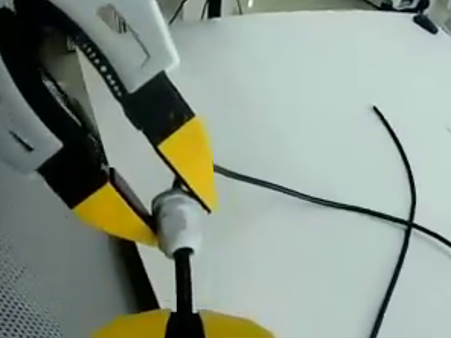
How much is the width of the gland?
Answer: 23 mm.
